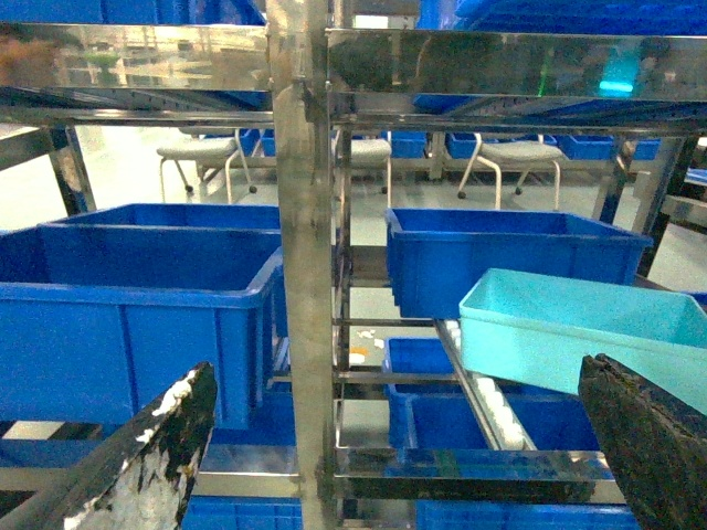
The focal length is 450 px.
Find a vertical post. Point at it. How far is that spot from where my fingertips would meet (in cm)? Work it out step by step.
Where the fingertips would meet: pixel (400, 374), depth ≈ 10.0 cm
Vertical post: pixel (67, 159), depth ≈ 105.3 cm
Forward = object depth - fingertip depth = 105.3 - 10.0 = 95.3 cm
Right of the fingertips ≈ -70.6 cm
Down from the fingertips ≈ -29.5 cm
Straight-line distance = √(forward² + right² + down²) = √(95.3² + (-70.6)² + (-29.5)²) = 122.2 cm
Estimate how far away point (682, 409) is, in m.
0.078
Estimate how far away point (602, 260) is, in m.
0.845
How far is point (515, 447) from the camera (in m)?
0.518
